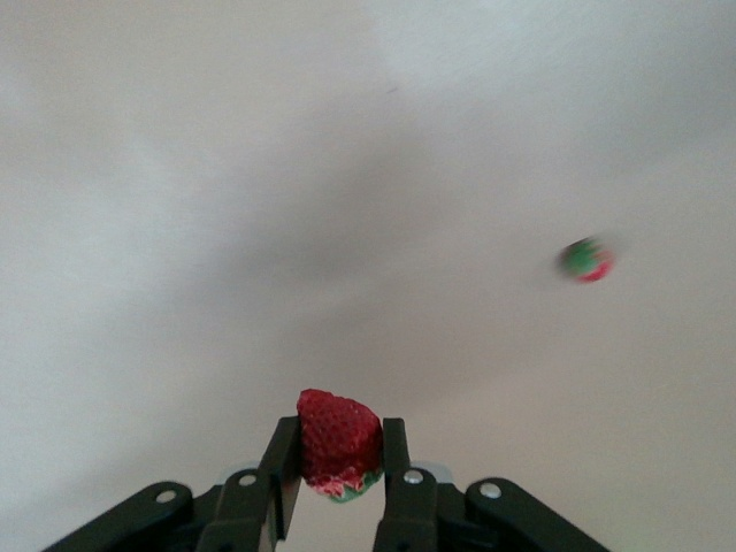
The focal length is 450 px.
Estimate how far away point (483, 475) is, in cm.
46.7
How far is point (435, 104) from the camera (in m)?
0.324
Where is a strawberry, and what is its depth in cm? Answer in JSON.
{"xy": [337, 431], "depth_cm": 14.7}
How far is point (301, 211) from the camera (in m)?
0.369
